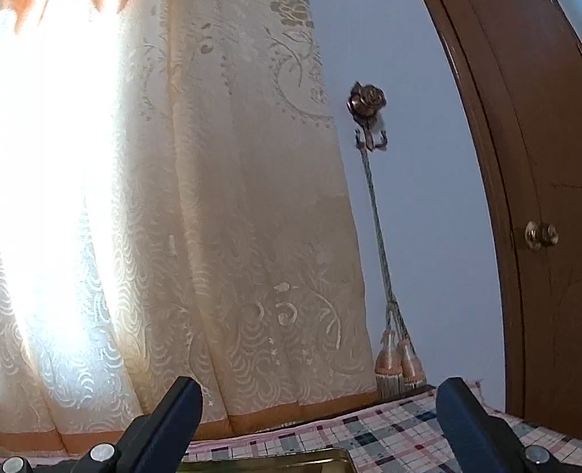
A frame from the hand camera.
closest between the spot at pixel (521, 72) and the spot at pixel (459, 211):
The spot at pixel (459, 211).
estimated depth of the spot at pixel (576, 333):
63.0 cm.
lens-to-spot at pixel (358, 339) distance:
43.9 cm.
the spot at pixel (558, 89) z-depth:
75.6 cm.
